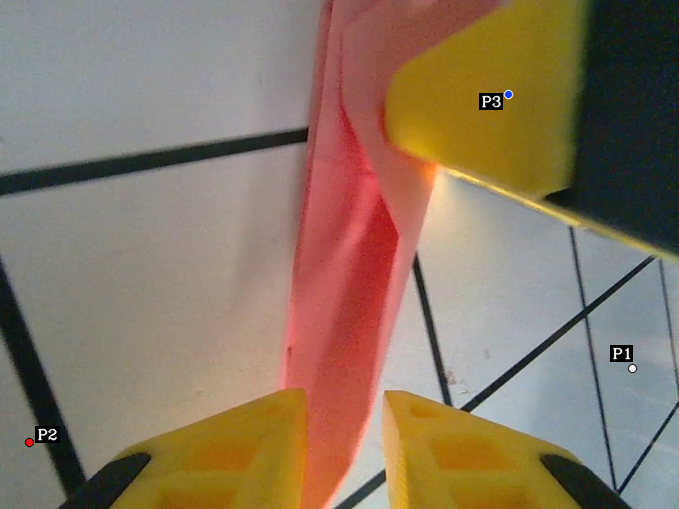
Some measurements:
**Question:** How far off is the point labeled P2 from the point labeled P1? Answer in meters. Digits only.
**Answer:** 0.266

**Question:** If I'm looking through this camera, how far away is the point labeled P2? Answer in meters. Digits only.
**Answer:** 0.075

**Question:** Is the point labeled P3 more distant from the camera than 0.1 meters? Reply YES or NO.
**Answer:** NO

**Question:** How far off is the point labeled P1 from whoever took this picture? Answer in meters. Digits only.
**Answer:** 0.226

